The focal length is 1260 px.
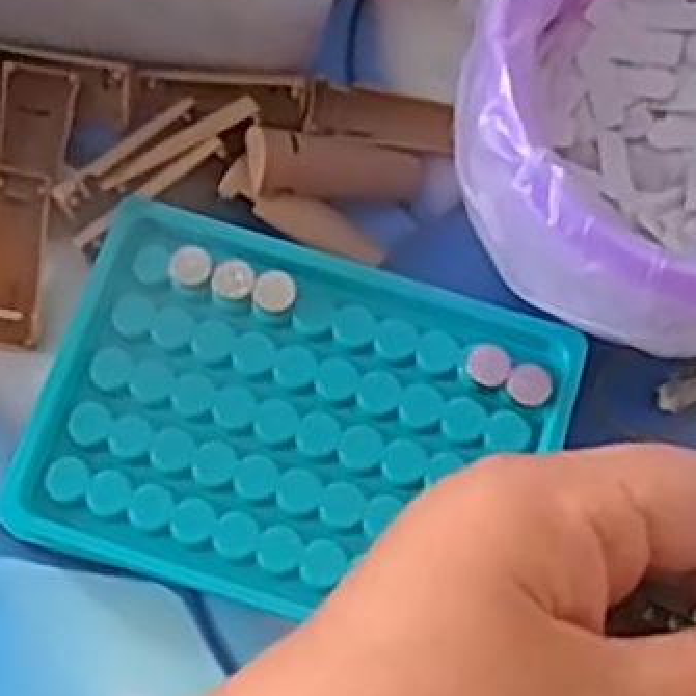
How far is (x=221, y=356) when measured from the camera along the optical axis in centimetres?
33.9

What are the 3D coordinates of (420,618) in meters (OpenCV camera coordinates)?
(0.012, 0.045, 0.214)

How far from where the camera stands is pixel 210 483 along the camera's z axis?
328 mm

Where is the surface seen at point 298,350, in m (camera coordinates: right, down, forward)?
(-0.013, 0.001, 0.340)

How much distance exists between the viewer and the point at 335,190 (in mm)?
356

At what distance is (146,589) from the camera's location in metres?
0.332

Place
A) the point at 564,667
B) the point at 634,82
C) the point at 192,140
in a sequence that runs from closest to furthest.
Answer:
the point at 564,667 < the point at 634,82 < the point at 192,140

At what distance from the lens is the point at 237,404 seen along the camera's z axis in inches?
13.17

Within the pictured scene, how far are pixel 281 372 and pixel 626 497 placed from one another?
0.422ft

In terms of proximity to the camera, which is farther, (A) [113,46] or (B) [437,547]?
(A) [113,46]

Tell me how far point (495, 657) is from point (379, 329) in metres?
0.144

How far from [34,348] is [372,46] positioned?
139 millimetres

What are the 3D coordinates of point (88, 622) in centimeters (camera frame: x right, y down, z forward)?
(-6.8, 7.2, 33.1)

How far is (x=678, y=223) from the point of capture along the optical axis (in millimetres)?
303

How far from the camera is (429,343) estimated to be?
0.340 m

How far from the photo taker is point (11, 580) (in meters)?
0.334

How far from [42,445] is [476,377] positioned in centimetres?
11.6

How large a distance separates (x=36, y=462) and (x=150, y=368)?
3.9cm

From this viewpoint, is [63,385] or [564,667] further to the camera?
[63,385]

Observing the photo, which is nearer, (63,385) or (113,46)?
(63,385)

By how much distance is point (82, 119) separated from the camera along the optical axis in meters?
0.375

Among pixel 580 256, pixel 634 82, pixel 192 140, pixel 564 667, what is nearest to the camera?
pixel 564 667

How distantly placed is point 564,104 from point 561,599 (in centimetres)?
14.5
